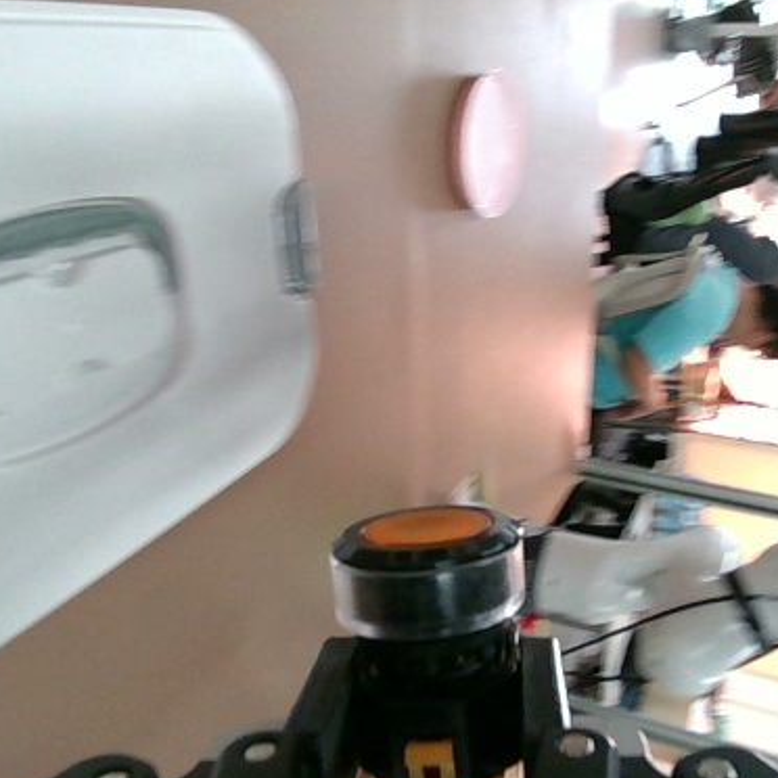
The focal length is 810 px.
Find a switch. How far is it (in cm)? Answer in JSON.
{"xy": [427, 599], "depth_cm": 12.9}
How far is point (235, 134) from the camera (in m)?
0.399
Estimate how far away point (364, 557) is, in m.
0.135
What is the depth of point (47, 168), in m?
0.307
